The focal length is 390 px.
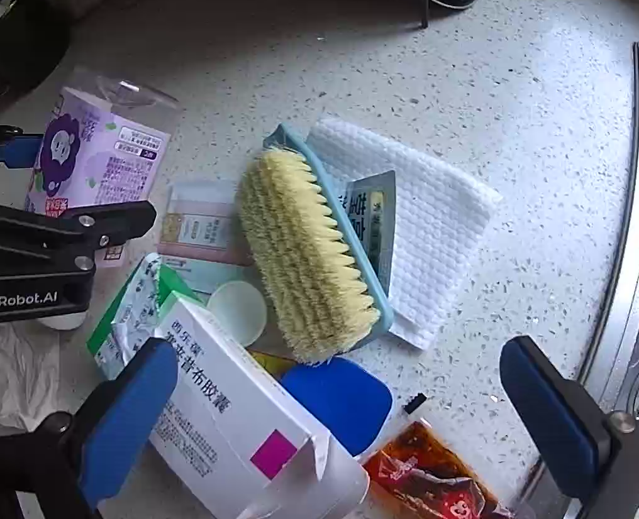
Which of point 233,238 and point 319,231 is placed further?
point 233,238

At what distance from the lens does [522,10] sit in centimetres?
19.9

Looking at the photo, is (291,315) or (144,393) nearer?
(144,393)

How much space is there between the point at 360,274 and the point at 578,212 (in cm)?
12.2

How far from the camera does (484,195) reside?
0.527ft

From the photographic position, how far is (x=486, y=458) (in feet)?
0.467

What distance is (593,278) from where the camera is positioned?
153mm

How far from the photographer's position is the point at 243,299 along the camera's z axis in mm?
174

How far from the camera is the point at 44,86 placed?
25.7 centimetres

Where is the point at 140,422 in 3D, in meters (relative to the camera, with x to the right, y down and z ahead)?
(-0.046, 0.042, 0.084)

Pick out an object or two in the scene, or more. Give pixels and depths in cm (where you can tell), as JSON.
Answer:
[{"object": "blue lid", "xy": [338, 398], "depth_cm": 14.1}, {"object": "red sauce packet", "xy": [438, 492], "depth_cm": 13.2}, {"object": "crumpled tissue", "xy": [16, 379]}, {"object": "yellow-bristled scrub brush", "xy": [306, 253], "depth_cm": 14.4}, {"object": "white cap", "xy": [240, 310], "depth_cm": 17.3}, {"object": "white cloth", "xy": [432, 228], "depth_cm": 16.3}]

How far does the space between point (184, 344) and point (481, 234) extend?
0.135 meters

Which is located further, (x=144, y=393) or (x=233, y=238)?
(x=233, y=238)

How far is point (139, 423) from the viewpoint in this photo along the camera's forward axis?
83mm

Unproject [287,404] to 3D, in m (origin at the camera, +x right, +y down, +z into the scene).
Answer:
(-0.011, 0.051, 0.127)

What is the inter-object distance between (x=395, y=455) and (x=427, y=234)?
98mm

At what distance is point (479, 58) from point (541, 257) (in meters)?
0.126

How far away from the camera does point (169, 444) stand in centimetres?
12.7
